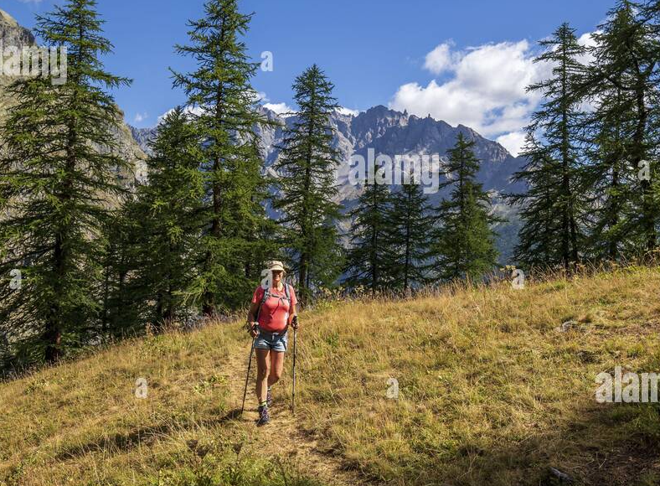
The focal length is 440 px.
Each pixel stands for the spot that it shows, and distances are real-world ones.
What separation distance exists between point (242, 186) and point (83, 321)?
8231 millimetres

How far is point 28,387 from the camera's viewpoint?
14.3m

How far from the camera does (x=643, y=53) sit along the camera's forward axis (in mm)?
12185

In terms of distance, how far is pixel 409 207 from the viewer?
30979 mm

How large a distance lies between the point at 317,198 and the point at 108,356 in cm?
1173

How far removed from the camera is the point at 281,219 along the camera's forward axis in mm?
22739

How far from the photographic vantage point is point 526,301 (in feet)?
33.4

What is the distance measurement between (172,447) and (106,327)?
23447mm

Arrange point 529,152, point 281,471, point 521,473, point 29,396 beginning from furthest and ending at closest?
point 529,152 → point 29,396 → point 281,471 → point 521,473

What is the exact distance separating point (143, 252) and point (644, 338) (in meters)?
20.7

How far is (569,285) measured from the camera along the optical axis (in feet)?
34.9

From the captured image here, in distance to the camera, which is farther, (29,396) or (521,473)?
(29,396)

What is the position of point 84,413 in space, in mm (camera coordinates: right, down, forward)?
(-5131, 3589, 10722)

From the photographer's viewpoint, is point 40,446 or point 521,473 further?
point 40,446

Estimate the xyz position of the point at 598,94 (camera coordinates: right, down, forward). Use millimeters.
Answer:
(10275, -5684, 15306)

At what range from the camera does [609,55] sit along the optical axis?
14882 mm

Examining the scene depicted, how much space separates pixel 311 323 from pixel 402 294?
447 centimetres

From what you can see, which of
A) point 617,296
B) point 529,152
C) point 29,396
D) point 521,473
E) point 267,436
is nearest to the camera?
point 521,473

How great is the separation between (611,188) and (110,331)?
26247 millimetres

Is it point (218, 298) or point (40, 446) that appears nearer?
point (40, 446)

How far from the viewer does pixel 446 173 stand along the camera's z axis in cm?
2874

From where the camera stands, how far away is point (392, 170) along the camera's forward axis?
27415mm

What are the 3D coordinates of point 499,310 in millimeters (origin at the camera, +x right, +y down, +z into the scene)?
(3952, 1541, 9919)
